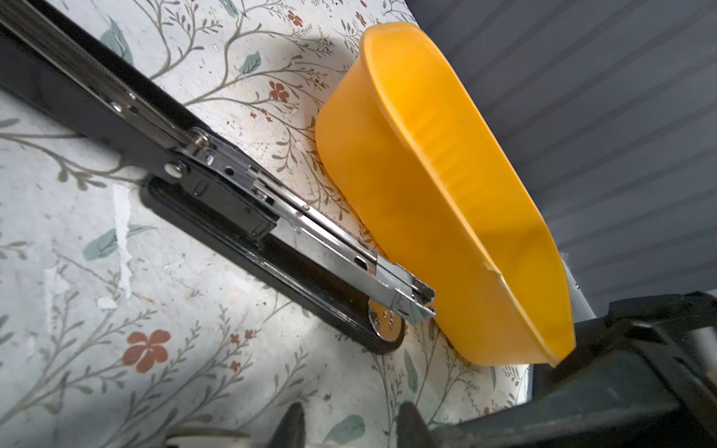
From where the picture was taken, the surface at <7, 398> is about 7.9 cm away.
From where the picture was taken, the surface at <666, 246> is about 54.2 cm away.
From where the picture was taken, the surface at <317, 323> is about 16.0 cm away.
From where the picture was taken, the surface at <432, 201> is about 17.3 cm away.
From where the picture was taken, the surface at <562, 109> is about 54.0 cm away.
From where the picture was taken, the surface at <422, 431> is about 7.8 cm away.
